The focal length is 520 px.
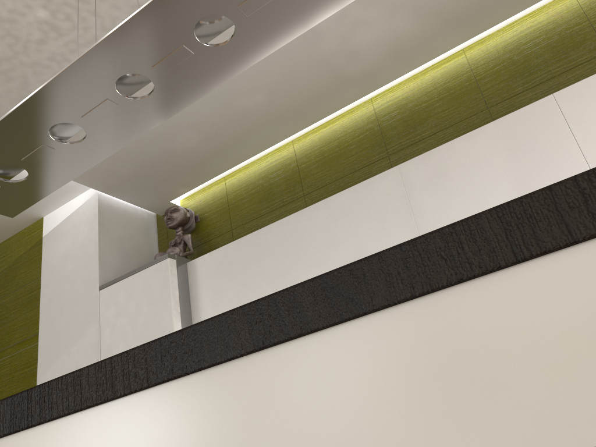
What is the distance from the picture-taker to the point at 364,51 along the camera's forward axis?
243 cm

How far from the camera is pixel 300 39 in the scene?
7.51 ft

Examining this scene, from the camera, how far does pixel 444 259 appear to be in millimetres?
457

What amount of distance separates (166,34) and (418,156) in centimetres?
124

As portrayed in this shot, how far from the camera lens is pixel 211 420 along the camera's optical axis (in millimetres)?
550

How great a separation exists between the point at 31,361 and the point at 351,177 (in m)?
2.13

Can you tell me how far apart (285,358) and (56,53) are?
205 cm

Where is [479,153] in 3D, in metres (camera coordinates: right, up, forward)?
(0.72, 0.28, 2.04)

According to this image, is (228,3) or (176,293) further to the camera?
(176,293)

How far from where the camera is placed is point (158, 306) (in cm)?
258

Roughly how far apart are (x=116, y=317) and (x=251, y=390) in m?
2.39

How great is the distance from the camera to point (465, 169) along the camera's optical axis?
205 cm

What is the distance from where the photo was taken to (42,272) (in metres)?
3.21

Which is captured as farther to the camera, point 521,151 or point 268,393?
point 521,151

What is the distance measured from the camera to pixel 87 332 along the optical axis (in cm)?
281

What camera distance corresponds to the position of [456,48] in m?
2.58

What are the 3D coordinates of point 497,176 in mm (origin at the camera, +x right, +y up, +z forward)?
(762, 179, 1973)

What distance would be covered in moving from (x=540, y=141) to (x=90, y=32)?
179 cm

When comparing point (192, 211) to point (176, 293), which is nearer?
point (176, 293)

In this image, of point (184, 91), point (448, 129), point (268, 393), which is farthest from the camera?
point (448, 129)

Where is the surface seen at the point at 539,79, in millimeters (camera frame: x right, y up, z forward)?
(1095, 652, 2337)

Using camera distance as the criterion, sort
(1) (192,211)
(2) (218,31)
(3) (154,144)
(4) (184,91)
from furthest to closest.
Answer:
(1) (192,211) → (3) (154,144) → (4) (184,91) → (2) (218,31)

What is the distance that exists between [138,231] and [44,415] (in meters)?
2.71
